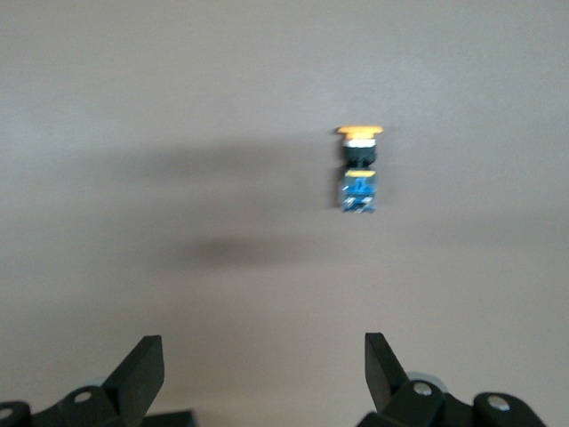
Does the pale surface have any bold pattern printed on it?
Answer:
No, it looks plain, with only soft, smudgy shadows across it.
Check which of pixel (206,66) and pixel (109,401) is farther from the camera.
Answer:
pixel (206,66)
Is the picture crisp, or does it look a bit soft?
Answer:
It looks a bit soft and slightly blurry.
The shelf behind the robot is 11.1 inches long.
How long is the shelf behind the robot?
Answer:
11.1 inches
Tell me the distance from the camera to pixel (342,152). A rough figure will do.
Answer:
13 inches
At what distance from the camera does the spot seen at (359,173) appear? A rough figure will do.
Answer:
12 inches
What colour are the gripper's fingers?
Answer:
The gripper's fingers are black.
